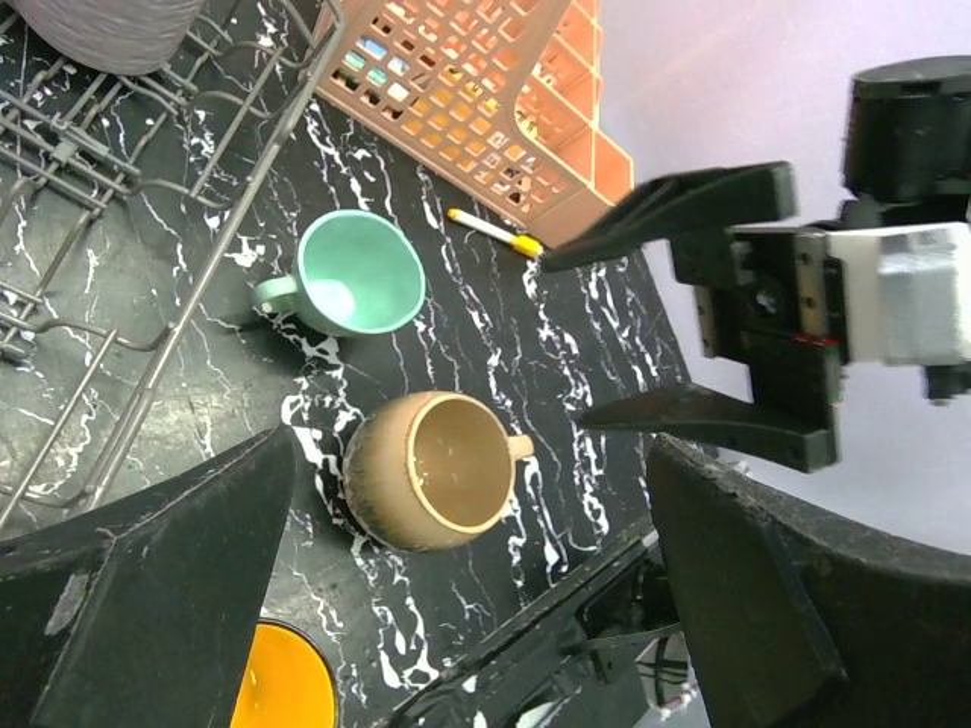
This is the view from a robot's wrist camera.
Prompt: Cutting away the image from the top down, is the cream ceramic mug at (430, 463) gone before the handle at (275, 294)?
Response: no

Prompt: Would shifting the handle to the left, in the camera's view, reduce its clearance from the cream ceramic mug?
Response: no

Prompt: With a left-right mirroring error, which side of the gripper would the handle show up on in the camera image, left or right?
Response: right

